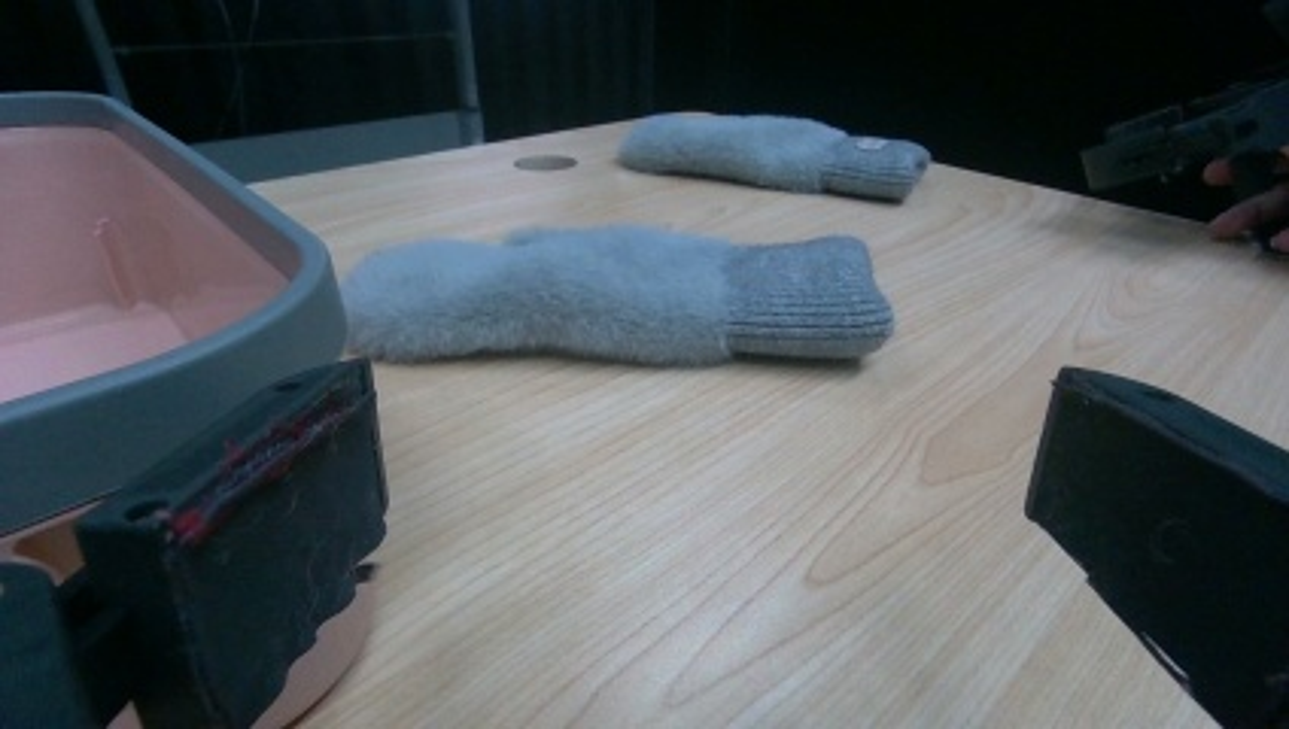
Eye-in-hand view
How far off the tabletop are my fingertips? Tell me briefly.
The tips are 2.8 in up.

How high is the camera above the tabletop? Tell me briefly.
The camera is at 5.3 in.

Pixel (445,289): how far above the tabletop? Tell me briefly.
Its height is 1.1 in.

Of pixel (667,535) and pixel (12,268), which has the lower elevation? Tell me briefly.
Pixel (667,535) is lower.

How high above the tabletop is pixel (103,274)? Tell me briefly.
It's 0.8 in up.

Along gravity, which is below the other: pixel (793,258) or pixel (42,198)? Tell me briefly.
Pixel (793,258) is lower.

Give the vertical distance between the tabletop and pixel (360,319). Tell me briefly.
Its height is 0.7 in.

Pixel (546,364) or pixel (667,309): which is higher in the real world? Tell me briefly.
Pixel (667,309) is higher.

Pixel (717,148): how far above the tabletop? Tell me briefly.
Its height is 0.9 in.

